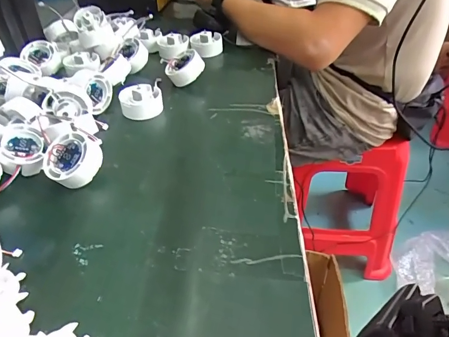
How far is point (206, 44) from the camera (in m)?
0.608
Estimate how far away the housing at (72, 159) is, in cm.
38.7
